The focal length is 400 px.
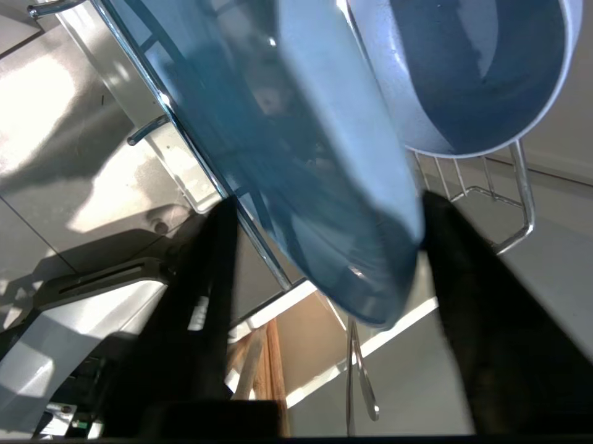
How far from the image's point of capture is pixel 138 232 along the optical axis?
2.692ft

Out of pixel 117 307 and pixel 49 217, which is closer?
pixel 117 307

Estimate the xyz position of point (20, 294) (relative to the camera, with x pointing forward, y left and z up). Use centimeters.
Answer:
(79.2, 54.7, -14.4)

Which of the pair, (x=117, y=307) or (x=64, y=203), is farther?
(x=64, y=203)

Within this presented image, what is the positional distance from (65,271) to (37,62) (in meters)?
0.39

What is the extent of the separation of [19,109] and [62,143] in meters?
0.08

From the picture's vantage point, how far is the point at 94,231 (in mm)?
795

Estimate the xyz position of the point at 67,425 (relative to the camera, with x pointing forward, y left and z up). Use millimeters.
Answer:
(618, 357, -316)

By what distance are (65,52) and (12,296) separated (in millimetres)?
482

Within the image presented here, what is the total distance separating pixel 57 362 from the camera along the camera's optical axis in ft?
1.83

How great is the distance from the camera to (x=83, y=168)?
0.75 metres

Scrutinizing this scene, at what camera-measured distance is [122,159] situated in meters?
0.76

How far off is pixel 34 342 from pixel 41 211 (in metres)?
0.30

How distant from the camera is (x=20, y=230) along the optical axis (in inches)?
29.70

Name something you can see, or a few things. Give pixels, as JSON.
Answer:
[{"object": "bowl", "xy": [475, 68]}, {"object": "plate", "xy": [296, 155]}]

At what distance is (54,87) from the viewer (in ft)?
2.26

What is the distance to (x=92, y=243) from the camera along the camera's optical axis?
801mm

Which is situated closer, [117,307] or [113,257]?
[117,307]
